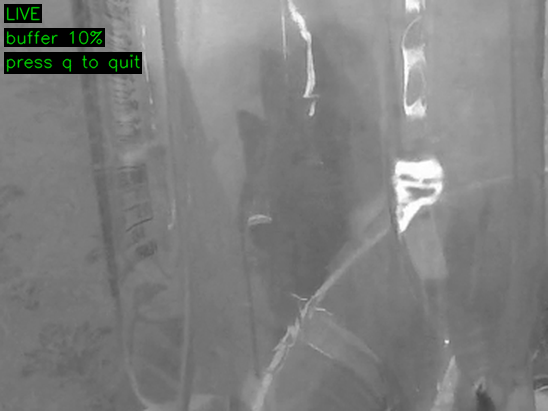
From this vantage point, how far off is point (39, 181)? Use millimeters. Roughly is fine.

332 mm

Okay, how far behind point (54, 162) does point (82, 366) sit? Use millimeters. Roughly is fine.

87 mm

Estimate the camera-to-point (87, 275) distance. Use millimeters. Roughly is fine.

379 mm

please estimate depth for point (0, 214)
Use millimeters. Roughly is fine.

334 mm

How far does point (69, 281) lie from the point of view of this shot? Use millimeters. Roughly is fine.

375 mm

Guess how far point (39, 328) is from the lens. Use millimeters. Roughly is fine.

385 mm

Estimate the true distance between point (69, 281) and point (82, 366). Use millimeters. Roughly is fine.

76 mm

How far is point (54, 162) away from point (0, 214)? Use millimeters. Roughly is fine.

41 mm

